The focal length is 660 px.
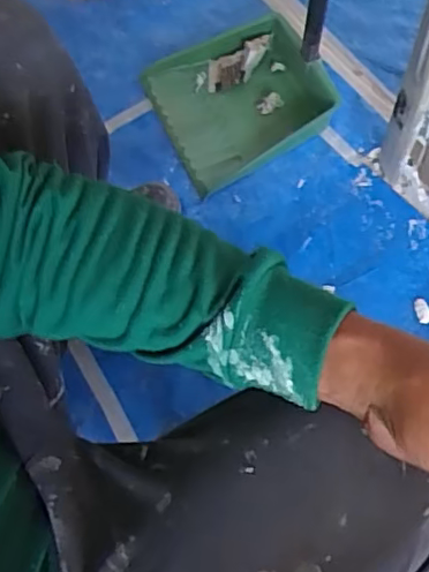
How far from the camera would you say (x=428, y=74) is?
808mm

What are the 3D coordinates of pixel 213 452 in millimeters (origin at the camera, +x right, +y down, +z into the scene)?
(0, 101, 408)

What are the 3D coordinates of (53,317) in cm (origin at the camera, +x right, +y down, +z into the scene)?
(-9.7, 1.9, 39.9)

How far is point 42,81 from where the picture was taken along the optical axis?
1.616 ft

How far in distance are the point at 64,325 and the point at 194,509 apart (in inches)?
5.26

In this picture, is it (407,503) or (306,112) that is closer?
(407,503)

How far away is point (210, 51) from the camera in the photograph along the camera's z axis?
1159 mm

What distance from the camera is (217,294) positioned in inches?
14.25

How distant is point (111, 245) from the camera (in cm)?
38.0

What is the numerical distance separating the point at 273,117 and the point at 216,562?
0.855 m

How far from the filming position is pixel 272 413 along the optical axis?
0.392 m

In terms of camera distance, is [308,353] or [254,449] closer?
[308,353]

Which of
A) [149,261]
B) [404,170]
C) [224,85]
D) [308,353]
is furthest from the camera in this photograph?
[224,85]

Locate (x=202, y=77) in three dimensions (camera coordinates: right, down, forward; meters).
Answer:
(-0.021, -0.370, 1.142)

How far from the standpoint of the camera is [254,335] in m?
0.354

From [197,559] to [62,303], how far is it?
16.6 cm

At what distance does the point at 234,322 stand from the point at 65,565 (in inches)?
8.09

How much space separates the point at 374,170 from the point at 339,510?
31.15 inches

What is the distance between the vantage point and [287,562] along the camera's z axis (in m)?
0.370

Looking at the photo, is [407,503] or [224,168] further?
[224,168]

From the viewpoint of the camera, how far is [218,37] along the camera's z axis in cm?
114.8

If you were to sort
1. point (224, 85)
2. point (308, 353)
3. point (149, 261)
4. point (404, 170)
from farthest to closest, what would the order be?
1. point (224, 85)
2. point (404, 170)
3. point (149, 261)
4. point (308, 353)

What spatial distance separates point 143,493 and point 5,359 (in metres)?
0.142
